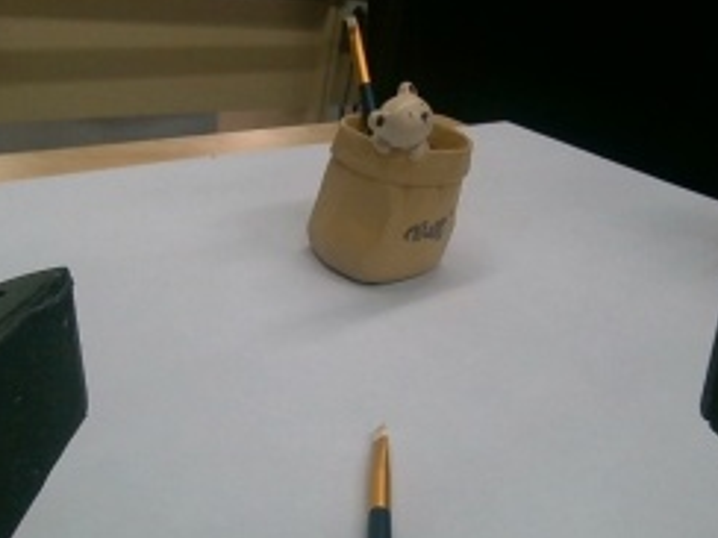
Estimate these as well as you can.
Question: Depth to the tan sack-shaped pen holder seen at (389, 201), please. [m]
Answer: 0.332 m.

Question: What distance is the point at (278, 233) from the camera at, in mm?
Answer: 393 mm.

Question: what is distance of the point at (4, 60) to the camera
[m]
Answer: 1.426 m.

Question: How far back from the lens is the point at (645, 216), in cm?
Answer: 53.9 cm.

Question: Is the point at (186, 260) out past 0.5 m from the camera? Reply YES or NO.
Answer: NO.

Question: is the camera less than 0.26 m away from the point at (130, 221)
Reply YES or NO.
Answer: NO.

